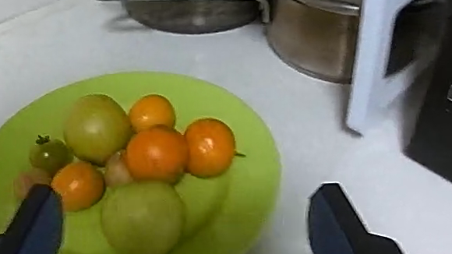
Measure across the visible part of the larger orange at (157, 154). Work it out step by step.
Real size ≈ 3.9 cm
Endpoints: (125, 152), (187, 156)
Apparent size = √((187 − 125)² + (156 − 152)²) = 62 px
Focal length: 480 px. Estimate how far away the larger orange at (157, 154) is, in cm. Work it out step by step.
Depth = focal length × real size ÷ apparent size = 480 × 3.9 ÷ 62 = 30.2 cm
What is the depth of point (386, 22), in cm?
29.2
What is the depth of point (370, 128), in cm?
36.5
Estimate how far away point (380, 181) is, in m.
0.320
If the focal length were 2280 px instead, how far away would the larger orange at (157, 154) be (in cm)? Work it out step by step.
Depth = focal length × real size ÷ apparent size = 2280 × 3.9 ÷ 62 = 143.4 cm
